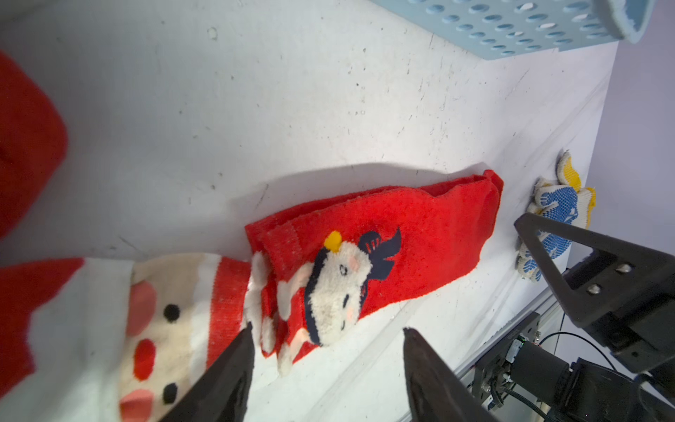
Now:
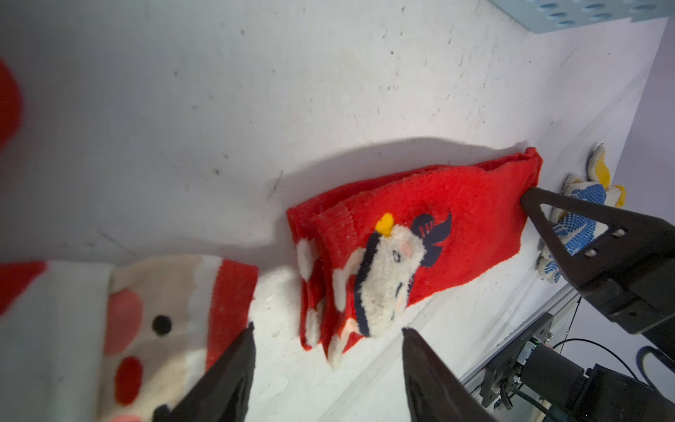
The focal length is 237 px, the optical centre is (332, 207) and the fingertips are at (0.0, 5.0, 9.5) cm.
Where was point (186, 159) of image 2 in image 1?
[188, 178]
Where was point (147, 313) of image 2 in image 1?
[159, 302]
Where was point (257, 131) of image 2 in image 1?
[246, 153]
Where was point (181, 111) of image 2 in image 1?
[184, 140]
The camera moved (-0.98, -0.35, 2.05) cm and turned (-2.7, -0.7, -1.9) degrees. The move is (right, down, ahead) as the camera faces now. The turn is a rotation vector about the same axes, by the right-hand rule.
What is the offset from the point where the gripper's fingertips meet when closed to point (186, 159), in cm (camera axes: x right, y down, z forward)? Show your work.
Same point in image 1: (188, 178)
Lens distortion: small
Without the rotation = (188, 178) rotated by (2.7, 0.7, 1.9) degrees = (192, 162)
Disparity in x = 192 - 186 = 6 px, too small to triangulate
Depth ~ 8.0 cm
Right of the camera = (x - centre x) * depth / focal length = (186 - 332) * 8.0 / 237 = -4.9 cm
Down from the camera = (y - centre y) * depth / focal length = (159 - 207) * 8.0 / 237 = -1.6 cm
From the fingertips = (right, down, depth) - fingertips = (-4.9, -1.6, 8.0) - (0.0, 5.0, 9.5) = (-4.9, -6.6, -1.5) cm
Between the fingers? no
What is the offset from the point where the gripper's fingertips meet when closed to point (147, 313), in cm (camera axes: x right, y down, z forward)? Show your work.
Same point in image 1: (159, 302)
Lens distortion: small
Without the rotation = (159, 302) rotated by (2.7, 0.7, 1.9) degrees = (163, 283)
Disparity in y = 283 - 313 = -30 px
Pixels from centre = 283 - 207 = 76 px
Depth = (focal length * move down - pixels from centre * move ahead) / disparity = (237 * (-0.35) - 76 * 2.05) / (-30) = (-82.95 - 155.8) / (-30) = -238.75 / (-30) = 8.0 cm
Right of the camera ~ -6.3 cm
Down from the camera ~ 3.3 cm
From the fingertips = (right, down, depth) - fingertips = (-6.3, 3.3, 8.0) - (0.0, 5.0, 9.5) = (-6.3, -1.7, -1.5) cm
Between the fingers? no
